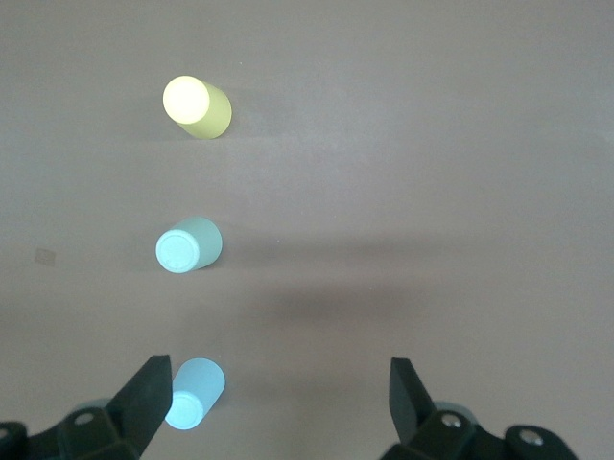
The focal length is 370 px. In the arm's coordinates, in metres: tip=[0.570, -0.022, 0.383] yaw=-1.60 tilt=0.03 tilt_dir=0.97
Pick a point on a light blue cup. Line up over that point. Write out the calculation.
Light blue cup: at (190, 246)
Going straight down, the gripper lands at: (306, 245)
Error right in the picture ≈ -0.142 m
Error up in the picture ≈ 0.012 m
Picture right, in the arm's axes = (cos(yaw), sin(yaw)) = (cos(-1.60), sin(-1.60)) = (-0.029, -1.000)
Picture up, in the arm's axes = (-sin(yaw), cos(yaw)) = (1.000, -0.029)
Move = error right · picture right + error up · picture up = -0.142 · (-0.029, -1.000) + 0.012 · (1.000, -0.029) = (0.016, 0.142) m
Goal = tip + move = (0.570, -0.022) + (0.016, 0.142) = (0.586, 0.120) m
Distance to move = √(0.016² + 0.142²) = 0.143 m
Already lined up (within 0.02 m)? 0.143 ≥ 0.02, so no
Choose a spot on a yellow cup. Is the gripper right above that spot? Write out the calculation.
Yellow cup: at (197, 105)
Going straight down, the gripper lands at: (306, 245)
Error right in the picture ≈ -0.126 m
Error up in the picture ≈ 0.183 m
Picture right, in the arm's axes = (cos(yaw), sin(yaw)) = (cos(-1.60), sin(-1.60)) = (-0.029, -1.000)
Picture up, in the arm's axes = (-sin(yaw), cos(yaw)) = (1.000, -0.029)
Move = error right · picture right + error up · picture up = -0.126 · (-0.029, -1.000) + 0.183 · (1.000, -0.029) = (0.187, 0.121) m
Goal = tip + move = (0.570, -0.022) + (0.187, 0.121) = (0.757, 0.099) m
Distance to move = √(0.187² + 0.121²) = 0.223 m
Lined up (within 0.02 m)? 0.223 ≥ 0.02, so no
